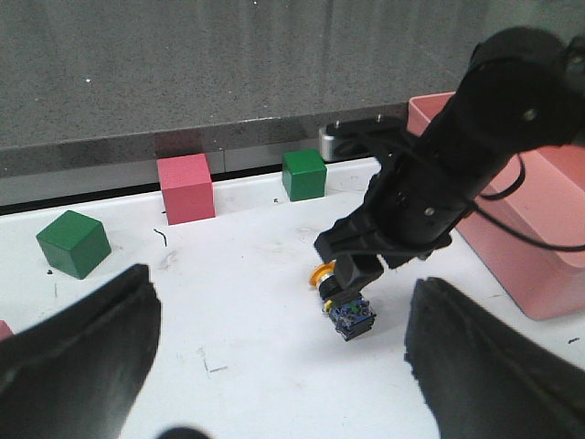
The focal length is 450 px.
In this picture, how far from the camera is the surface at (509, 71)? Roughly 23.0 centimeters.
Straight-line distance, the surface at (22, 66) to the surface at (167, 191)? Roughly 33.8 centimeters.
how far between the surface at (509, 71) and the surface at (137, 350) Roughly 21.9 centimeters.
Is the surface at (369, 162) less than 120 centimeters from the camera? Yes.
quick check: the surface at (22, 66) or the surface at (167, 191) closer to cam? The surface at (167, 191).
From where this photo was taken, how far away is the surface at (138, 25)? Roughly 79.5 centimeters.
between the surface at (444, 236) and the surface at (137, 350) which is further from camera The surface at (444, 236).
